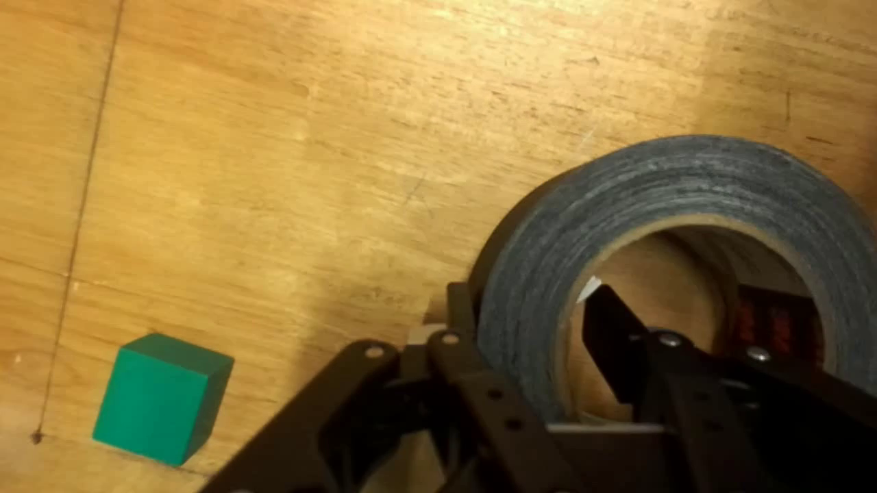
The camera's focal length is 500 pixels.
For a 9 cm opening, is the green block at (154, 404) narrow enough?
Yes.
